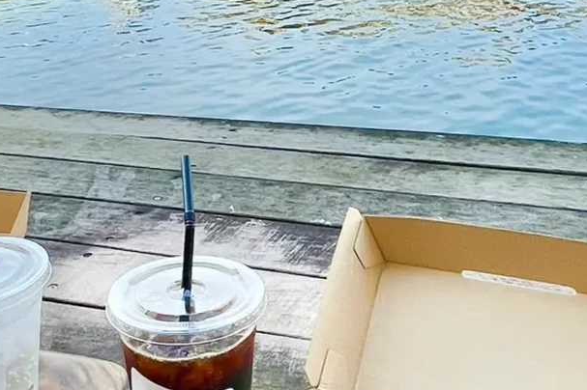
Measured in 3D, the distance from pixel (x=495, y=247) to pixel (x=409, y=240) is 2 inches.
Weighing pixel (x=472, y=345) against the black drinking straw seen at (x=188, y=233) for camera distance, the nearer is the black drinking straw seen at (x=188, y=233).
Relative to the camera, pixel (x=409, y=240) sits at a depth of 29 inches.
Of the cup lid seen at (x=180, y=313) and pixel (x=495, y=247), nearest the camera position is the cup lid seen at (x=180, y=313).
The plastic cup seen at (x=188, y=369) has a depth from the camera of 23 inches.
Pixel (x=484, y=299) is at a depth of 28 inches.
